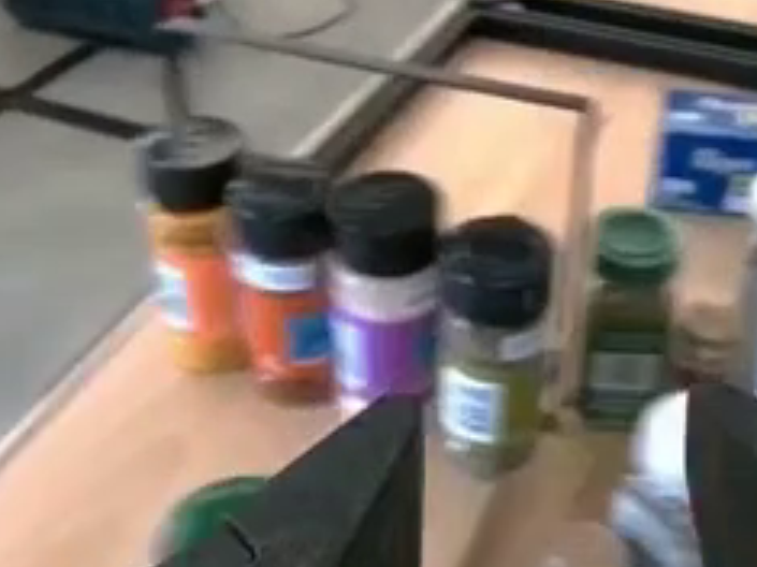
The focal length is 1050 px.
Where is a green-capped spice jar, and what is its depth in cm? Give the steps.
Location: (626, 339)
Endpoints: (588, 314), (671, 321)
Size in pixels = sqrt((671 - 588)^2 + (321 - 314)^2) = 83 px
Actual size ≈ 3.8 cm
Distance = focal length * actual size / size in pixels = 1050 * 3.8 / 83 = 48.1 cm
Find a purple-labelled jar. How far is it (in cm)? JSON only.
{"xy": [384, 204], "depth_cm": 39.6}
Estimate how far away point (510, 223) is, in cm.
39.6
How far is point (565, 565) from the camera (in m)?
0.39
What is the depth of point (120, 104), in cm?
241.4
